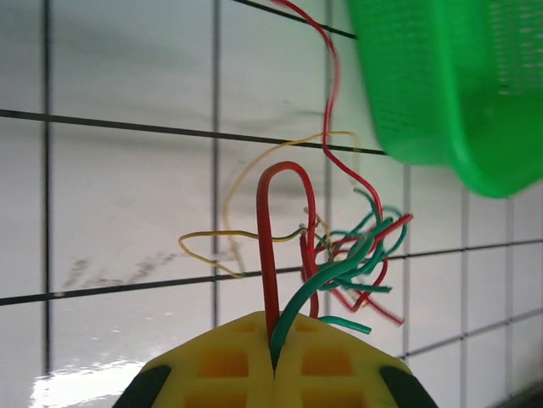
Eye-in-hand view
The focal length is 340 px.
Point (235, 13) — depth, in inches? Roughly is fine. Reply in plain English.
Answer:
Roughly 9 inches from the viewpoint.
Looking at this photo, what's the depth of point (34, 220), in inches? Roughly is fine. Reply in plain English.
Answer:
7 inches.
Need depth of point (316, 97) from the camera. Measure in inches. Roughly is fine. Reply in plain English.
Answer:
It's roughly 11 inches from the lens.
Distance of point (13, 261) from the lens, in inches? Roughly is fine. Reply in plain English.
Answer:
Somewhere near 7 inches.
